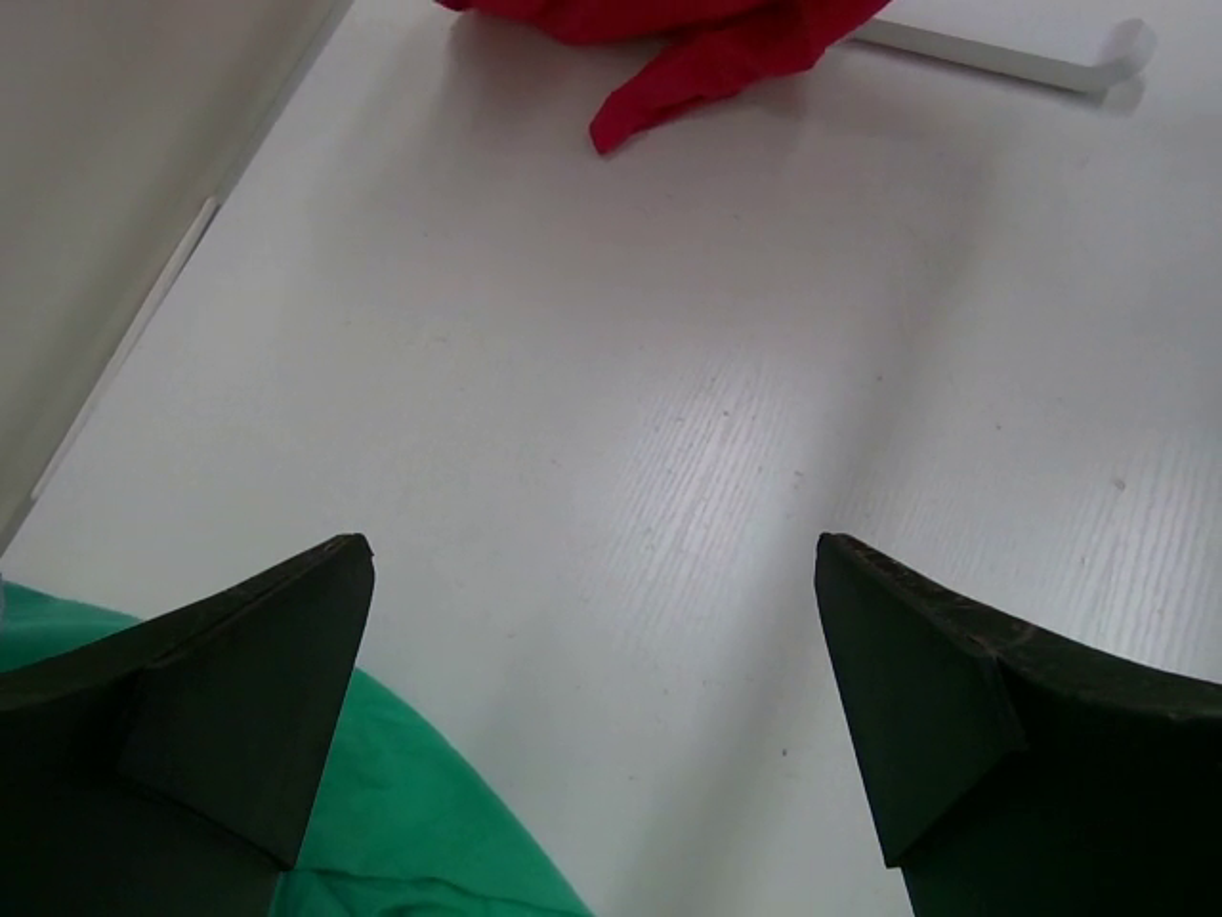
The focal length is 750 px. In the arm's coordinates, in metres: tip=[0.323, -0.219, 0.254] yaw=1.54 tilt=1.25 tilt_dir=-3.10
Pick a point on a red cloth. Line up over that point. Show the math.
Red cloth: pixel (728, 42)
Spot straight below the gripper: (705, 666)
Error right in the image ≈ 0.036 m
Error up in the image ≈ 0.354 m
Image right, in the arm's axes = (cos(yaw), sin(yaw)) = (cos(1.54), sin(1.54)) = (0.031, 1.000)
Image up, in the arm's axes = (-sin(yaw), cos(yaw)) = (-1.000, 0.031)
Move = error right × image right + error up × image up = 0.036 × (0.031, 1.000) + 0.354 × (-1.000, 0.031) = (-0.353, 0.047) m
Goal = tip + move = (0.323, -0.219) + (-0.353, 0.047) = (-0.030, -0.172) m
Distance to move = √((-0.353)² + 0.047²) = 0.356 m
Lined up already (within 0.02 m)? 0.356 ≥ 0.02, so no
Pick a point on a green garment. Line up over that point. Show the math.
Green garment: pixel (409, 835)
Spot straight below the gripper: (705, 666)
Error right in the image ≈ -0.146 m
Error up in the image ≈ -0.078 m
Image right, in the arm's axes = (cos(yaw), sin(yaw)) = (cos(1.54), sin(1.54)) = (0.031, 1.000)
Image up, in the arm's axes = (-sin(yaw), cos(yaw)) = (-1.000, 0.031)
Move = error right × image right + error up × image up = -0.146 × (0.031, 1.000) + (-0.078) × (-1.000, 0.031) = (0.073, -0.148) m
Goal = tip + move = (0.323, -0.219) + (0.073, -0.148) = (0.396, -0.367) m
Distance to move = √(0.073² + (-0.148)²) = 0.165 m
Lined up already (within 0.02 m)? 0.165 ≥ 0.02, so no
